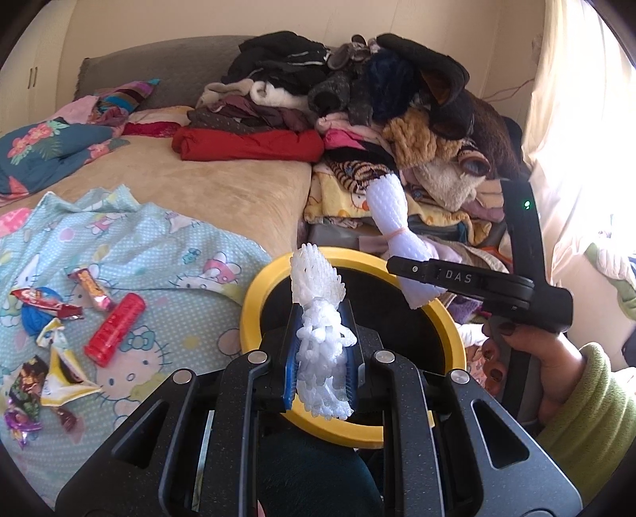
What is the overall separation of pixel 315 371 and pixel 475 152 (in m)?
0.890

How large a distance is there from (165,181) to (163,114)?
0.871 meters

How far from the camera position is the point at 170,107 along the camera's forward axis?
1063mm

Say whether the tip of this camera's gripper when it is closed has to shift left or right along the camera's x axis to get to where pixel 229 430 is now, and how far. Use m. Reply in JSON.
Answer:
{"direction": "left", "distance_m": 0.022}

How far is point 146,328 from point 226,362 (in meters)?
0.099

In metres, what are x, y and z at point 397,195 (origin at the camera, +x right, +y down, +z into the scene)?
(0.088, -0.064, 0.254)

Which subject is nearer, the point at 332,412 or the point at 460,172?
the point at 332,412

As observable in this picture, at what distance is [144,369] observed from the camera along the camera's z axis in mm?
170

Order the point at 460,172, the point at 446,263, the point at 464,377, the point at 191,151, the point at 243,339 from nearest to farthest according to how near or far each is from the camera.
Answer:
the point at 464,377, the point at 446,263, the point at 243,339, the point at 191,151, the point at 460,172

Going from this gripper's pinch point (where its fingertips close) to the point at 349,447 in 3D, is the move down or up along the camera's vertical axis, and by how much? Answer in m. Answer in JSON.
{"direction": "down", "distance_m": 0.127}

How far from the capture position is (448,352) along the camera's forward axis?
257 mm

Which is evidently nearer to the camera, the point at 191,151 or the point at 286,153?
the point at 191,151

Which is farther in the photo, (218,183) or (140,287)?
(218,183)

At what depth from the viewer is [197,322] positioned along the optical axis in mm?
237

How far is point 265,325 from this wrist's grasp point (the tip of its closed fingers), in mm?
132

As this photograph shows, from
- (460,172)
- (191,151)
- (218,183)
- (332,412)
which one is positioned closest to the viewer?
(332,412)

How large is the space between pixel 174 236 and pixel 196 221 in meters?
0.047

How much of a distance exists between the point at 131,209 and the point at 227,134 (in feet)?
1.491

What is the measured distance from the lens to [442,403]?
0.062m

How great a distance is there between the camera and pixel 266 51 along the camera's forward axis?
799mm

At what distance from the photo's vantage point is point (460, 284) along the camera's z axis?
15.1 cm

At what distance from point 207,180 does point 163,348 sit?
0.475 meters

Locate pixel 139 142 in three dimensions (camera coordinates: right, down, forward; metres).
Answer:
(-0.779, -0.481, 0.778)

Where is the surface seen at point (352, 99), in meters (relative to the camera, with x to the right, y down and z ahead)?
(0.123, -0.543, 0.737)

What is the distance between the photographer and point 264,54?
0.797 meters

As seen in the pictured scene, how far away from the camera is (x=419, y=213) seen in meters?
0.839

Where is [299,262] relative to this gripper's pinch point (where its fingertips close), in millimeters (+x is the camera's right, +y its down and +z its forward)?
(-10, -30, 7)
